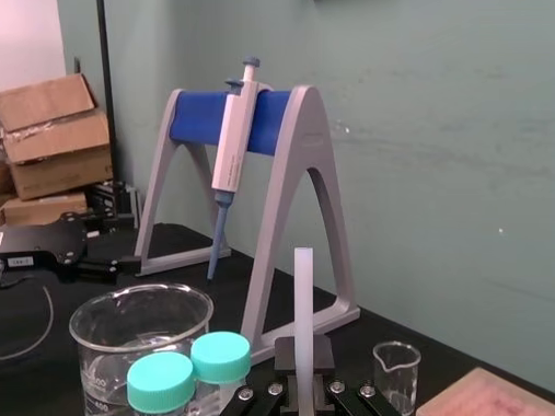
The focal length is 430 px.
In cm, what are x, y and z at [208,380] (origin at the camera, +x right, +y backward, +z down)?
(-3.7, -23.4, 9.3)

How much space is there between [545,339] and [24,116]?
1.767m

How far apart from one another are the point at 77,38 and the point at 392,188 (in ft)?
6.623

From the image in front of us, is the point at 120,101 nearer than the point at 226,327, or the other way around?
the point at 226,327

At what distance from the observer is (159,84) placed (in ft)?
4.825

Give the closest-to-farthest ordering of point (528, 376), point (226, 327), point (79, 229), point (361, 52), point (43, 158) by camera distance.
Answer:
point (79, 229) → point (226, 327) → point (528, 376) → point (361, 52) → point (43, 158)

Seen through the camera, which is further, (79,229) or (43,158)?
(43,158)

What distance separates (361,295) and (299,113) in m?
0.587

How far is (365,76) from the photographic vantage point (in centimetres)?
80.3

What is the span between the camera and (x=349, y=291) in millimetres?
511

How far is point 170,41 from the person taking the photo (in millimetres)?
1364

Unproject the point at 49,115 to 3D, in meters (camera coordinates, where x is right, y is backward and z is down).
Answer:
(-0.891, -1.663, -0.362)

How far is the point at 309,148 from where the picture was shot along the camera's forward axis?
42.4cm

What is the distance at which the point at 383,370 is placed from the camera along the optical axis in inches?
14.07

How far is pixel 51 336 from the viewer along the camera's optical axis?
487mm

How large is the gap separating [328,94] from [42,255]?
25.09 inches

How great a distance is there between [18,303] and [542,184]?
0.732 meters

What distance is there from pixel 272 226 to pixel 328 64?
55.4 centimetres

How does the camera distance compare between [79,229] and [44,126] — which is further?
[44,126]

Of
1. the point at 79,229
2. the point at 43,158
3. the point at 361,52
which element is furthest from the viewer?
the point at 43,158

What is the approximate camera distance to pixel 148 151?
5.377 ft

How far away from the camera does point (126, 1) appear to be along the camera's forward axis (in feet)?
5.138

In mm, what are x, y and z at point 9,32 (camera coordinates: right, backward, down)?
(-1421, -2232, -931)
